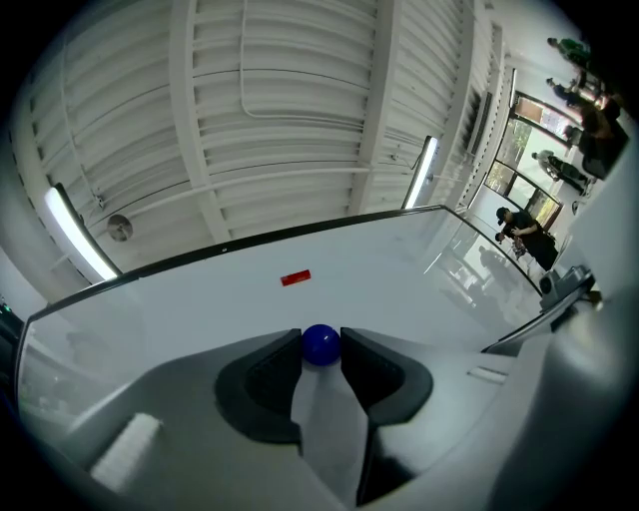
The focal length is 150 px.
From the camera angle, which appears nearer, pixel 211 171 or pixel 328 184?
pixel 211 171

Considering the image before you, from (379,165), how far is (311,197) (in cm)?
93.0

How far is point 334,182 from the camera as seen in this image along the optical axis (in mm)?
1529

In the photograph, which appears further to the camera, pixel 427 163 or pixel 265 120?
pixel 427 163

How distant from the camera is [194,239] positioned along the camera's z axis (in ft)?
3.940

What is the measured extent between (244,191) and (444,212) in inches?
54.32

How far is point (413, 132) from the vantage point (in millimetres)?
1410

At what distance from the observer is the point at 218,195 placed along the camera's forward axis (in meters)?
1.092

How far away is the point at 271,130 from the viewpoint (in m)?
0.929

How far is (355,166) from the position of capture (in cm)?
147.8

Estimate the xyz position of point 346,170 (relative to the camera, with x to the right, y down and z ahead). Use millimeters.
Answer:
(244, -735, 1206)

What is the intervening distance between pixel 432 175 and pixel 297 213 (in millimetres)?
1815

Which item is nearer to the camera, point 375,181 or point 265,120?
point 265,120

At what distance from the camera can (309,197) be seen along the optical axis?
1.526 m

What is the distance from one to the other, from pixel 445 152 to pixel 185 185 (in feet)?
11.234

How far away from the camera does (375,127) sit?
3.603 ft

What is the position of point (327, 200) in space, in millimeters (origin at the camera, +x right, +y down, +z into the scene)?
(102, -617, 1658)
